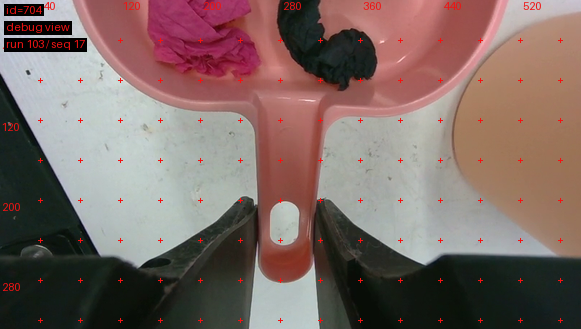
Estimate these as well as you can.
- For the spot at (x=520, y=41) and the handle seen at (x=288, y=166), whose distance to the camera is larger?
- The spot at (x=520, y=41), I'd say.
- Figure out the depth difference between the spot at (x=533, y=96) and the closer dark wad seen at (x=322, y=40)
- I'd say 11.9 cm.
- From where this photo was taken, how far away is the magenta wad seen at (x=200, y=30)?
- 11.2 cm.
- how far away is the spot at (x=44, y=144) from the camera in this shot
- Close to 29.1 cm.
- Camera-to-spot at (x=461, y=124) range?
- It's 32.3 cm away.
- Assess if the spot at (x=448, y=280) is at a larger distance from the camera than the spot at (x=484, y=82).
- no
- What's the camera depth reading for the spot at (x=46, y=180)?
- Roughly 30.3 cm from the viewpoint.
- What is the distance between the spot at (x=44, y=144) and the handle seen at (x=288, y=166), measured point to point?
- approx 28.4 cm
